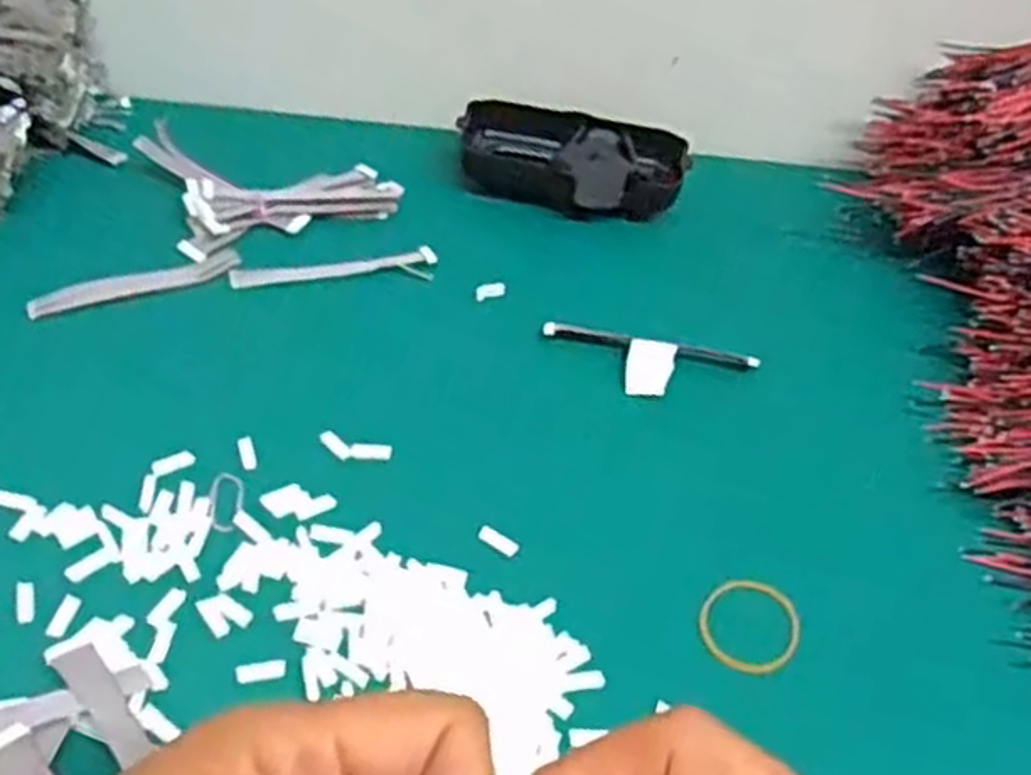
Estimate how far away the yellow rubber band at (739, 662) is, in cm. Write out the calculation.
Endpoints: (697, 627), (801, 627)
Real span ≈ 3.4 cm
Span in the image = 801 - 697 = 104 px
Focal length ≈ 1090 px
Depth = focal length · real span / span in the image = 1090 · 3.4 / 104 = 35.6 cm
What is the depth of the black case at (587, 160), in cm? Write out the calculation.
Endpoints: (456, 125), (687, 172)
Real span ≈ 11.5 cm
Span in the image = √((687 - 456)² + (172 - 125)²) = 236 px
Depth = focal length · real span / span in the image = 1090 · 11.5 / 236 = 53.1 cm
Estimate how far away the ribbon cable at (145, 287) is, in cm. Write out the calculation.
Endpoints: (25, 310), (240, 261)
Real span ≈ 9.1 cm
Span in the image = √((240 - 25)² + (310 - 261)²) = 221 px
Depth = focal length · real span / span in the image = 1090 · 9.1 / 221 = 44.9 cm
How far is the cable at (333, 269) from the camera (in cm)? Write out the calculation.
Endpoints: (228, 273), (437, 261)
Real span ≈ 9.1 cm
Span in the image = √((437 - 228)² + (273 - 261)²) = 209 px
Depth = focal length · real span / span in the image = 1090 · 9.1 / 209 = 47.5 cm
